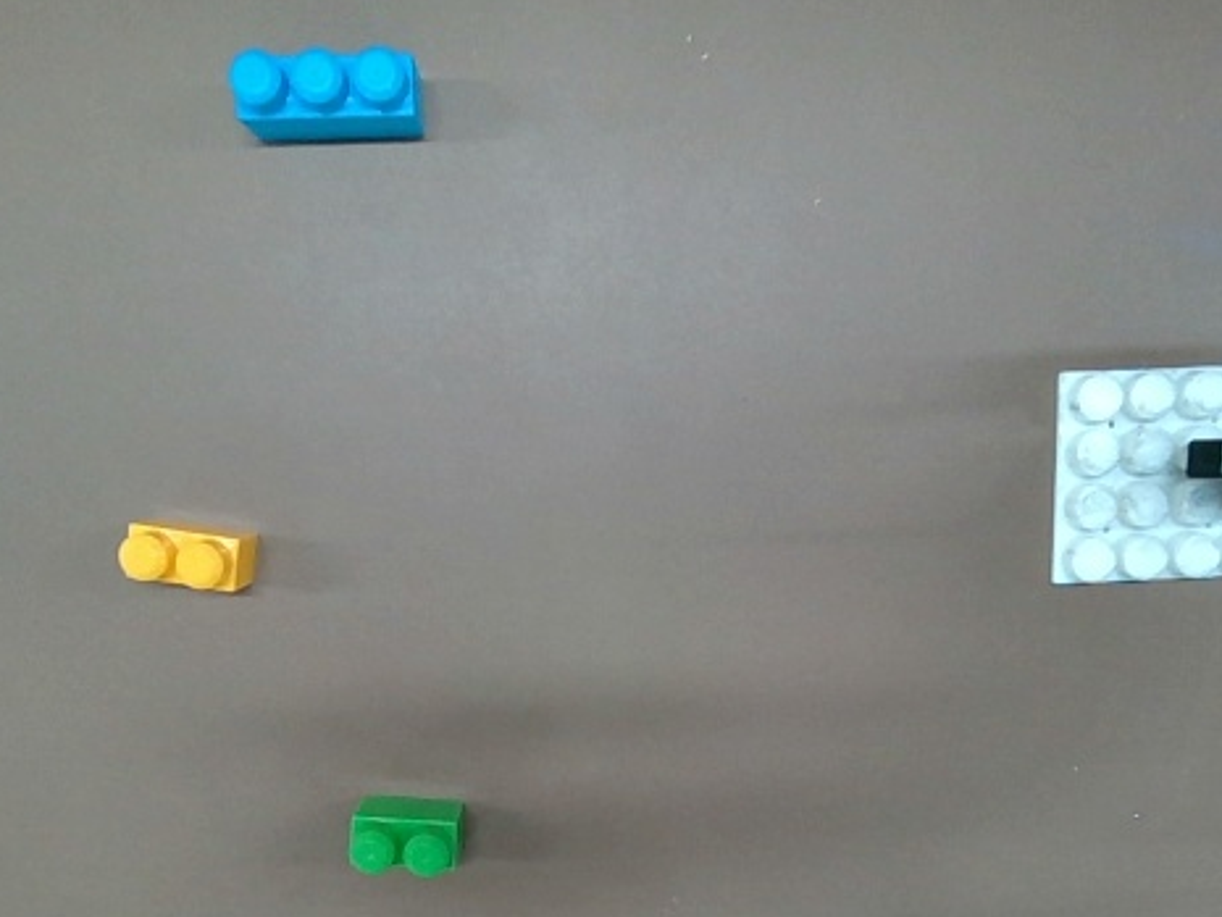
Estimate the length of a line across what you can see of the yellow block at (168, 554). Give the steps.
Physical size: about 7.1 cm
Edges: (119, 549), (252, 564)
Apparent size = sqrt((252 - 119)^2 + (564 - 549)^2) = 134 px
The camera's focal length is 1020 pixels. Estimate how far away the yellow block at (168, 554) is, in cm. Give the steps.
Distance from the camera = focal length * physical size / apparent size = 1020 * 7.1 / 134 = 54.0 cm
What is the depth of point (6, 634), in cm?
62.0
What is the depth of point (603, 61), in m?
0.570
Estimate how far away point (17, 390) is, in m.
0.594
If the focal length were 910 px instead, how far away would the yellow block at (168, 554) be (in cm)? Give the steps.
Distance from the camera = focal length * physical size / apparent size = 910 * 7.1 / 134 = 48.2 cm
